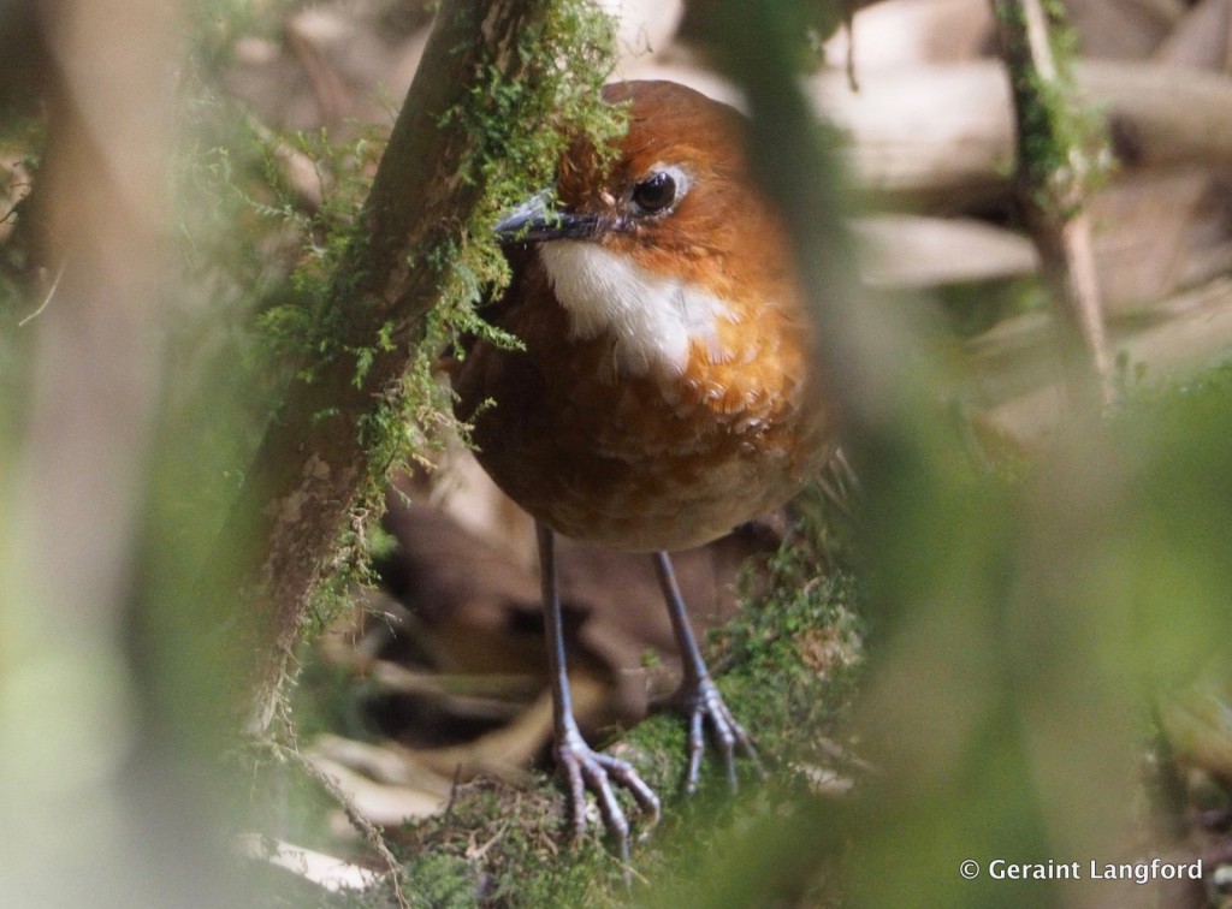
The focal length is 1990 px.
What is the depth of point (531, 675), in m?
0.561
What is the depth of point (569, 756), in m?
0.450
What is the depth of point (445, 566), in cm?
55.6
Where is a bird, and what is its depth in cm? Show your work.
Pixel: (649, 382)
Opposite edges: (623, 856), (661, 81)
Span in the image = sqrt((661 - 623)^2 + (856 - 81)^2) = 776 px
Real span ≈ 15.3 cm
Depth = focal length * real span / span in the image = 1990 * 15.3 / 776 = 39.2 cm
